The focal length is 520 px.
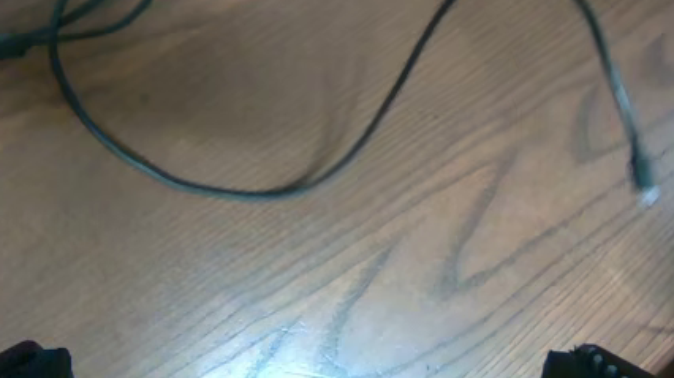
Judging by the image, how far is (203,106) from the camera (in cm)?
31.3

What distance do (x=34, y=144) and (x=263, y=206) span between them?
0.14 meters

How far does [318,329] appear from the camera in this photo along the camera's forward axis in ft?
1.04

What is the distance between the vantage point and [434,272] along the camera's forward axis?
1.114 ft

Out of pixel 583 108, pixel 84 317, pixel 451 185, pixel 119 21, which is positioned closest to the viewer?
pixel 84 317

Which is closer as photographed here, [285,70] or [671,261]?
[285,70]

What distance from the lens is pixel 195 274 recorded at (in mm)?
302

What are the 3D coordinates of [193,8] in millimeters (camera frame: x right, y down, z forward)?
(-90, -113, 318)

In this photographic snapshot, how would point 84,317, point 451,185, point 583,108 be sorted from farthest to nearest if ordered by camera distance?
point 583,108 → point 451,185 → point 84,317

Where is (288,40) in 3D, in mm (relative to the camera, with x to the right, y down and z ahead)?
(-32, -96, 331)

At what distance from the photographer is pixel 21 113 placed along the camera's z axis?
287mm

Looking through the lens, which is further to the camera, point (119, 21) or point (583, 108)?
point (583, 108)

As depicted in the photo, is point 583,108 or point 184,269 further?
point 583,108

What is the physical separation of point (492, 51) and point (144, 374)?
0.31 meters

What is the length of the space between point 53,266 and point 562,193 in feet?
1.09

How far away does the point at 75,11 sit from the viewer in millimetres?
299

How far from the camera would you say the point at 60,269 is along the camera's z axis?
284 mm

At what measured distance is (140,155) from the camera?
30.1 centimetres

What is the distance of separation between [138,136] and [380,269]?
17.1 cm

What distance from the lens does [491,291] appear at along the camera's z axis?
1.143ft

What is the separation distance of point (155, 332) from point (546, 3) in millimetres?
350

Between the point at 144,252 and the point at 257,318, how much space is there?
0.08 metres

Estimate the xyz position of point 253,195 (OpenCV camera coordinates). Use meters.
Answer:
(-0.052, 0.004, 0.315)
